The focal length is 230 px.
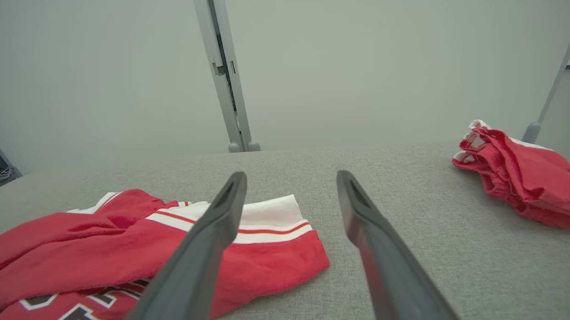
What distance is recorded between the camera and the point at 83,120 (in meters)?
0.774

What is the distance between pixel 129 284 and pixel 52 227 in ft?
0.313

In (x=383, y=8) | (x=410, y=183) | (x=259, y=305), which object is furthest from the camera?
(x=383, y=8)

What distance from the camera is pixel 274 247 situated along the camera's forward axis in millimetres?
203

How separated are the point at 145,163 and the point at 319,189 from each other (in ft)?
1.136

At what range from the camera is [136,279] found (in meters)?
0.165

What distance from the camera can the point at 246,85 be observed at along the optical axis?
2.270ft

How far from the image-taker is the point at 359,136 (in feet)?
2.475

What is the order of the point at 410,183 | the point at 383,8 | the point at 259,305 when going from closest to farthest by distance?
the point at 259,305, the point at 410,183, the point at 383,8

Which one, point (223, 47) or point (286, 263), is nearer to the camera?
point (286, 263)

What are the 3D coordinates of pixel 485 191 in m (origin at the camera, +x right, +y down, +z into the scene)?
(0.232, 0.036, 0.259)

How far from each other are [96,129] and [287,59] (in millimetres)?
718

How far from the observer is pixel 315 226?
249 mm

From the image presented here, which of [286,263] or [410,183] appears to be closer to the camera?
[286,263]

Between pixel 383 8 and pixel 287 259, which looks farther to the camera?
pixel 383 8

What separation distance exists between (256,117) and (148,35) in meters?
0.385

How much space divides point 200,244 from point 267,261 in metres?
0.138

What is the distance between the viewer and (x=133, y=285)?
17.3cm

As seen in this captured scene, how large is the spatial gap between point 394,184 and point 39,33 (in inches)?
40.75

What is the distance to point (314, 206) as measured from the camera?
0.277 m

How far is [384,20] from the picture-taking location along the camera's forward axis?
0.587m

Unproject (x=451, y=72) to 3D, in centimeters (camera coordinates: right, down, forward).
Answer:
(47.8, -25.1, 64.4)

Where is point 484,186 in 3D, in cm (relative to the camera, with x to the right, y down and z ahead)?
(23.7, 3.2, 26.7)
